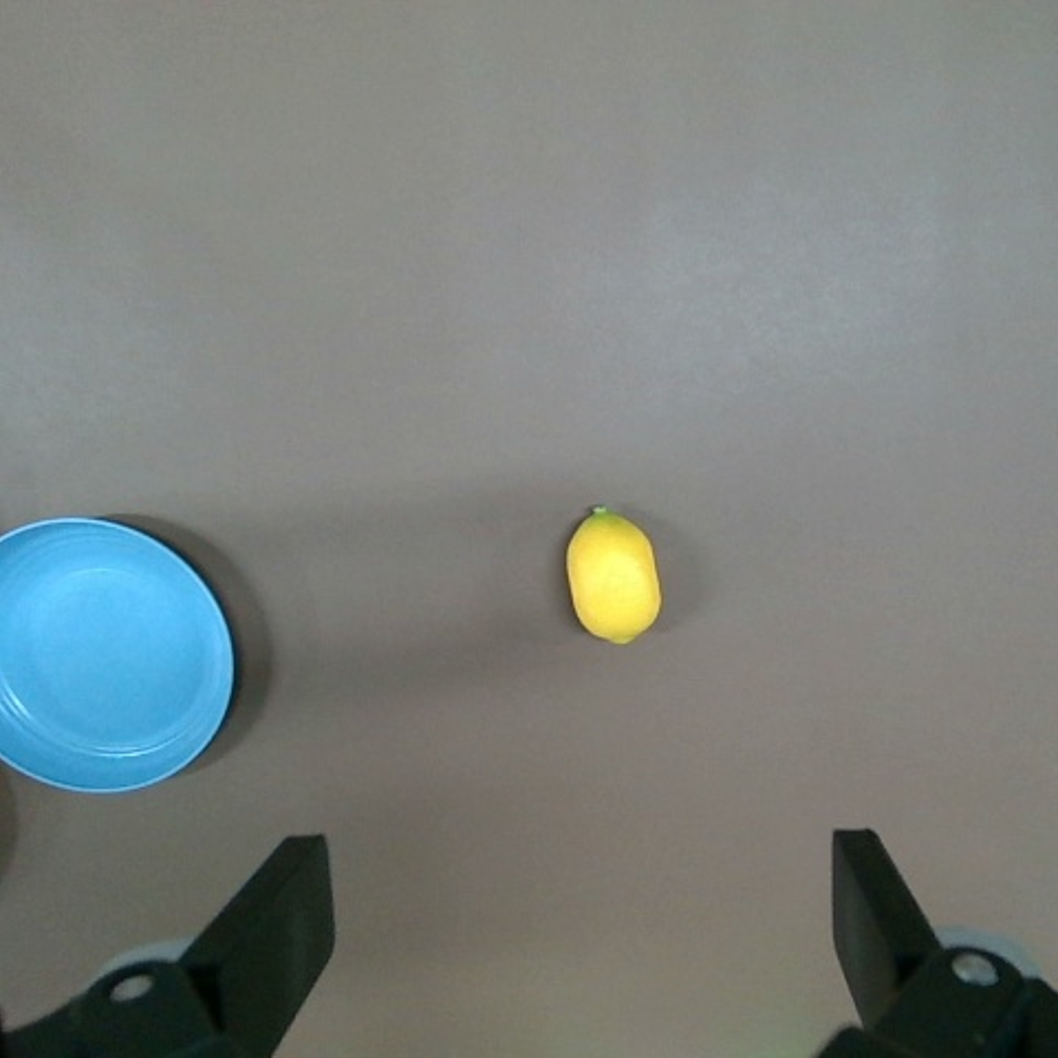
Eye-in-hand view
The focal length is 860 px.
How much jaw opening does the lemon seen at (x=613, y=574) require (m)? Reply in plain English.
The span of the lemon seen at (x=613, y=574) from edge to edge is 0.057 metres.
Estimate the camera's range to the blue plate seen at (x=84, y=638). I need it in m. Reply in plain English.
Seen from the camera, the blue plate seen at (x=84, y=638) lies at a depth of 0.592 metres.
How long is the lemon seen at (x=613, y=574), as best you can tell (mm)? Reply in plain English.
Along its longest axis, the lemon seen at (x=613, y=574) measures 90 millimetres.
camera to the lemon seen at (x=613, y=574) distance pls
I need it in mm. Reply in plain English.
Seen from the camera, the lemon seen at (x=613, y=574) lies at a depth of 540 millimetres.
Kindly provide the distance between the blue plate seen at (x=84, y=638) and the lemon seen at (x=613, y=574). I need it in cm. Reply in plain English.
The actual distance between the blue plate seen at (x=84, y=638) and the lemon seen at (x=613, y=574) is close to 37.9 centimetres.
